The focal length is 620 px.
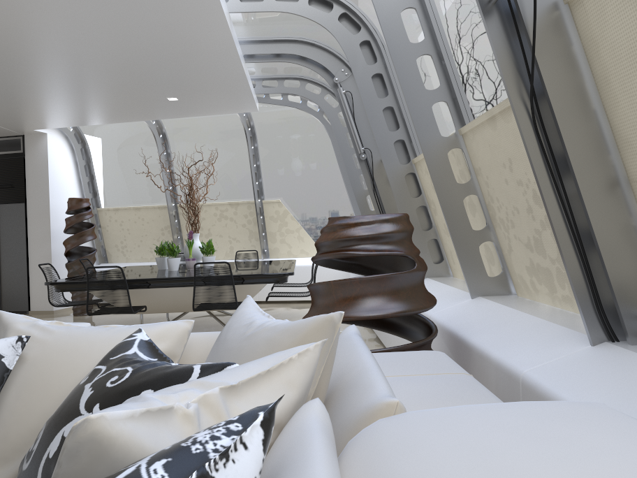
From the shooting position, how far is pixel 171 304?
267 inches

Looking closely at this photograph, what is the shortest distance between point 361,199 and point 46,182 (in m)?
5.21

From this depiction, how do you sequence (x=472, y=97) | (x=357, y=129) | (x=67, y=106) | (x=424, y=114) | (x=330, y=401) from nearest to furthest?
(x=330, y=401) → (x=472, y=97) → (x=424, y=114) → (x=357, y=129) → (x=67, y=106)

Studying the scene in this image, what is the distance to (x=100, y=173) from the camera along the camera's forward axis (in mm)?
10918

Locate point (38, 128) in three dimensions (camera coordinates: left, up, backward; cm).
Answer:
(427, 169, -946)

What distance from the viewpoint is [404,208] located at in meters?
5.24

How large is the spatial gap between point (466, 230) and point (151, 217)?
8.13m

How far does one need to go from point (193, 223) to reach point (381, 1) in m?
4.67

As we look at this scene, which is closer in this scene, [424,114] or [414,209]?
[424,114]

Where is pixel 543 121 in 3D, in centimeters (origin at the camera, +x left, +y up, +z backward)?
(-79, 41, -217)

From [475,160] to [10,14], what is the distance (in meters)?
3.66

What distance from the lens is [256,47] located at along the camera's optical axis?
6.65 m

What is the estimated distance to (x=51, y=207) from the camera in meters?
9.97

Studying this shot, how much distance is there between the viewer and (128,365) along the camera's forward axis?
1.43 meters

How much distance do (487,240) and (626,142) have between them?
1753mm

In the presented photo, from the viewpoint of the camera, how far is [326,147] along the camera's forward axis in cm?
999

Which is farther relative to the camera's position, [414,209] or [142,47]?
[142,47]

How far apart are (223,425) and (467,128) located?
2984 mm

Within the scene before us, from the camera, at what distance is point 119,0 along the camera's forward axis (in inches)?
177

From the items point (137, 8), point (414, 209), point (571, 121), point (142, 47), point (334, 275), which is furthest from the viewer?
point (334, 275)

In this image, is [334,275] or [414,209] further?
[334,275]

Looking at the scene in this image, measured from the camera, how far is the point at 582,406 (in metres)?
1.05

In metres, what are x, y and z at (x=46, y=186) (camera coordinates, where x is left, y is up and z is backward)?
(4.36, 0.84, -9.94)
